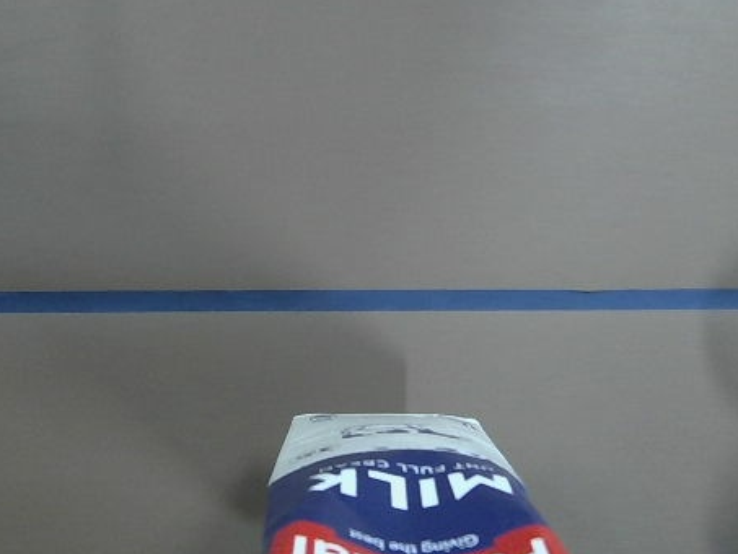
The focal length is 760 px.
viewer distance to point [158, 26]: 35.2 centimetres.
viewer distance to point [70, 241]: 34.3 centimetres.
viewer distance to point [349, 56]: 35.9 centimetres.
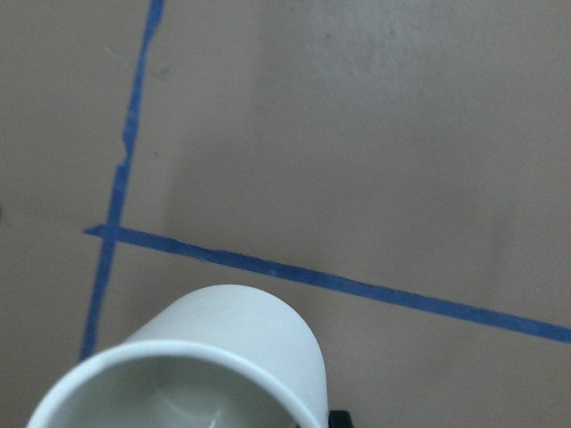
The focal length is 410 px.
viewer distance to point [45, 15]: 27.5 centimetres.
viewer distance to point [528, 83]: 25.9 centimetres.
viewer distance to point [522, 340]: 26.2 centimetres.
